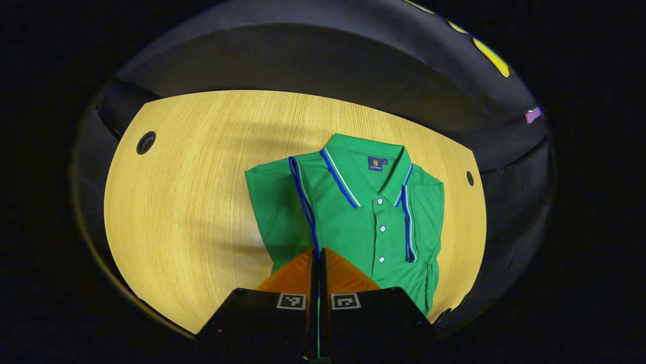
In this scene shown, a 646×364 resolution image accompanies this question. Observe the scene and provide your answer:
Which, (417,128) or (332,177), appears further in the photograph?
(417,128)

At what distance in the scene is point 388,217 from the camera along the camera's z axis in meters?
0.219

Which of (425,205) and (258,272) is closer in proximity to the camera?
(258,272)

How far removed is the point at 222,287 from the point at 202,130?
26.2cm

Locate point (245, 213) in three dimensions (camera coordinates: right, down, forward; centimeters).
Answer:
(-9.4, 3.9, 17.7)

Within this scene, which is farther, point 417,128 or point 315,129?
point 417,128

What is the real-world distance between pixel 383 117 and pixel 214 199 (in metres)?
0.348

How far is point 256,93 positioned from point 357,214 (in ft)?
0.966

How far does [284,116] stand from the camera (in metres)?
0.237

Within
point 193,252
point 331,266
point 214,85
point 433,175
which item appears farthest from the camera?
point 433,175

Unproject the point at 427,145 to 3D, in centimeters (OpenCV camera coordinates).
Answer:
(24.9, -10.6, 31.4)

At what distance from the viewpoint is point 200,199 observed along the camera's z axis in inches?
6.52

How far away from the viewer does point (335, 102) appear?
27.5 cm

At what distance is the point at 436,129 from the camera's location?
34.0 cm

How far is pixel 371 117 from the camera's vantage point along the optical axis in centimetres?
28.9

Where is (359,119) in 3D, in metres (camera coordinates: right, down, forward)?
(0.071, -0.140, 0.277)

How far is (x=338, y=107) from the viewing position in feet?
0.895

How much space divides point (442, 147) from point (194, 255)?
568 mm

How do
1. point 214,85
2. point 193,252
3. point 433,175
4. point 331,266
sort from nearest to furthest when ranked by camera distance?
point 331,266 < point 193,252 < point 214,85 < point 433,175

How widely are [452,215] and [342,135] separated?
0.309 metres

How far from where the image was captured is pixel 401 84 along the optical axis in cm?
21.2

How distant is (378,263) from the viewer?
0.194 meters

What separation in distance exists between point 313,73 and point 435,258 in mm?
426
